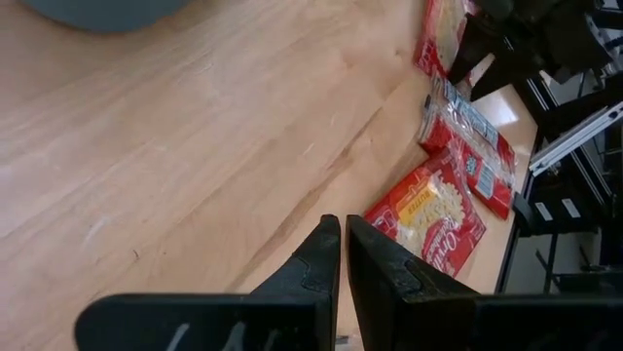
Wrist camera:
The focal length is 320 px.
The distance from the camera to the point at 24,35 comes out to 6.2 in.
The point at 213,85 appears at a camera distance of 8.3 in.
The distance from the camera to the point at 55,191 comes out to 5.9 in.
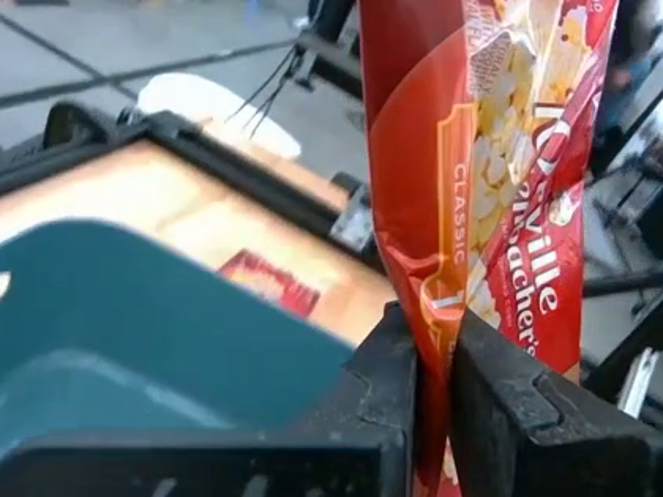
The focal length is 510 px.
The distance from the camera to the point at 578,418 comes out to 2.3 in.
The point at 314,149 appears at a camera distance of 122.1 in.
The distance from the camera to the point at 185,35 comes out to 147.3 in.
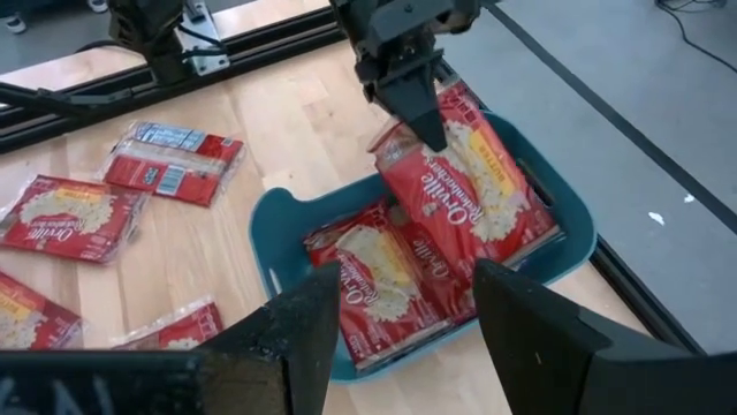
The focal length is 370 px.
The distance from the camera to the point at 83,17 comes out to 80.7 in.
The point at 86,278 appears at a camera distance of 16.7 in.
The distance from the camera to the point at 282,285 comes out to 13.3 in.
